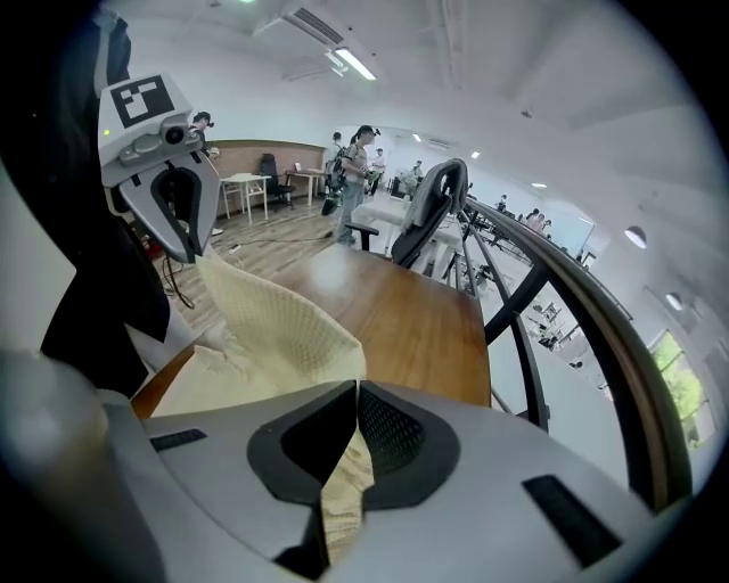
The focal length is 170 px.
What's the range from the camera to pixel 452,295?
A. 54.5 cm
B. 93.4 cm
A
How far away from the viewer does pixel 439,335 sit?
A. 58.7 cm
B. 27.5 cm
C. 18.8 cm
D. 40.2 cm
D
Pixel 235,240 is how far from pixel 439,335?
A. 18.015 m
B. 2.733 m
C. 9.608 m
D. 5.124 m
B
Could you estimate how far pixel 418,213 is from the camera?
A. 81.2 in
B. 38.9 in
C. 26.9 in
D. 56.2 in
C
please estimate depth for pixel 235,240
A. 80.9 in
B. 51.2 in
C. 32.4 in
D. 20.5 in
A
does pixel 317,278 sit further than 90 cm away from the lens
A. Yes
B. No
B
